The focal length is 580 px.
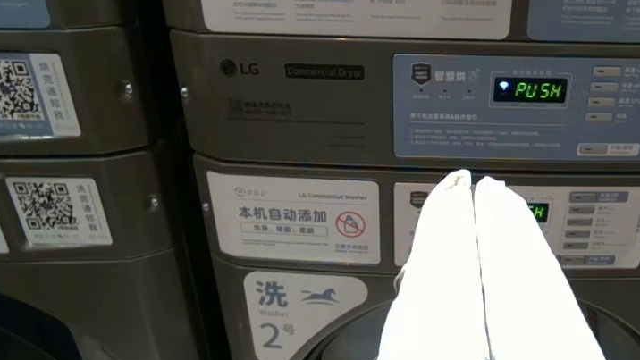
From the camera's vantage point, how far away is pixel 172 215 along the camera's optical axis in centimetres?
73.1

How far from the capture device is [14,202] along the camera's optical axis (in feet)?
2.333

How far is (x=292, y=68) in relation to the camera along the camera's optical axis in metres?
0.580

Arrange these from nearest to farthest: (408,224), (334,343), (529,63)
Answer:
(529,63)
(408,224)
(334,343)

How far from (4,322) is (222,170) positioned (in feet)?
1.263

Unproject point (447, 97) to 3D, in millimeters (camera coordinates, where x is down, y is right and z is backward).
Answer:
(-79, 123, -562)

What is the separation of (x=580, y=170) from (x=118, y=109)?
484 millimetres

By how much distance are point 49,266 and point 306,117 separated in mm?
376

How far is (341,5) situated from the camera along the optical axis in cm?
54.6

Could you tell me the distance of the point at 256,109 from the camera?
1.991ft

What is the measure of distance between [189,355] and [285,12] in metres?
0.485

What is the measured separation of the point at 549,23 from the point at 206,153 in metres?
0.368

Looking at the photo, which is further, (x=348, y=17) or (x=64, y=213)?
(x=64, y=213)

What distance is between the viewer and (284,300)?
70.8cm

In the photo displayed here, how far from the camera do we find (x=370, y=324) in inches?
27.82

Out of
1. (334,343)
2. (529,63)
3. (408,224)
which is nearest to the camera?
(529,63)

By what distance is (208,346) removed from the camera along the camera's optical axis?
0.827 m

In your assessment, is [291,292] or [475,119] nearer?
[475,119]

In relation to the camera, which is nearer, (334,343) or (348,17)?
(348,17)

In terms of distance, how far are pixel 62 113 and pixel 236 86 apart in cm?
19.1

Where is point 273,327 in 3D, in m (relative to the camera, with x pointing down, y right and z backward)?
(0.182, -0.057, -0.731)

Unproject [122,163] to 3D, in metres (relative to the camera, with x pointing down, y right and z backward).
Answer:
(-0.015, -0.210, -0.686)

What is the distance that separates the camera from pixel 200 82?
2.013 feet
